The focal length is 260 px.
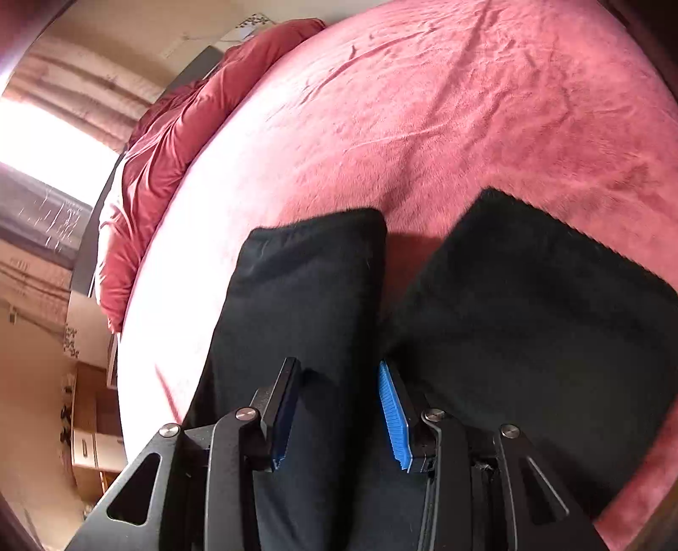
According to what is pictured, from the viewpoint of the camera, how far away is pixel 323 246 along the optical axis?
5.62 inches

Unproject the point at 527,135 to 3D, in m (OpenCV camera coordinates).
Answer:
(0.124, -0.105, 0.112)

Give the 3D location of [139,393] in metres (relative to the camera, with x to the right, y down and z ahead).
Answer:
(-0.411, 0.201, 0.395)

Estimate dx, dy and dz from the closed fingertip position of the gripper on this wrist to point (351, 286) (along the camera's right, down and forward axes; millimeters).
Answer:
(6, -42, 5)

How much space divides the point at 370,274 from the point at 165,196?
3.041ft

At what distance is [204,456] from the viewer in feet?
0.20

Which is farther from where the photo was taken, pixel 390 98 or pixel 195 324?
pixel 195 324

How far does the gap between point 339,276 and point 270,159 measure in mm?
245

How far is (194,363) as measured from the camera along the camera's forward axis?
0.25 meters

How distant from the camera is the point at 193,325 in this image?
278mm

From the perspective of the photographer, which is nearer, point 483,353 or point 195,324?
point 483,353

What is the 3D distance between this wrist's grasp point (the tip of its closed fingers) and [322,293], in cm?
4.0

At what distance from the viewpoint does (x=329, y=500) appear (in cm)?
10.6

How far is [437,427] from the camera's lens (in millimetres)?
68

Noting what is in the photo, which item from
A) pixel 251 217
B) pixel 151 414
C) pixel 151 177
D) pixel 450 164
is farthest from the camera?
pixel 151 177

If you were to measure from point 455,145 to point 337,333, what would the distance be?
14.6 cm

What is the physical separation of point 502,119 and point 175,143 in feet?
3.17

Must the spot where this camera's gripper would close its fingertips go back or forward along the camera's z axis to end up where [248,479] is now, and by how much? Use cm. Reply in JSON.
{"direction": "back", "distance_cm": 7.9}

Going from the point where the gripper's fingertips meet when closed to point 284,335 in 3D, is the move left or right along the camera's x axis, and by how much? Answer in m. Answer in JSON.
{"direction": "left", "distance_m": 0.031}

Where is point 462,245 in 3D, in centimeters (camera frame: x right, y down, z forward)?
(6.5, -2.7, 12.3)

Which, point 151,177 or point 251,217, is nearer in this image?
point 251,217

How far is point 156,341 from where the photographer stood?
0.37 meters

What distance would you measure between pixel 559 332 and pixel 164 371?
43.4 cm

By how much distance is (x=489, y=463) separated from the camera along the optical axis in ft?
0.18

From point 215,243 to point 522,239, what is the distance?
328mm

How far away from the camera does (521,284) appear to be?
0.10 meters

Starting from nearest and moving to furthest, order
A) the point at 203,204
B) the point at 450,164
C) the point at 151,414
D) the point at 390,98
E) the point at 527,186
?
the point at 527,186 → the point at 450,164 → the point at 390,98 → the point at 151,414 → the point at 203,204
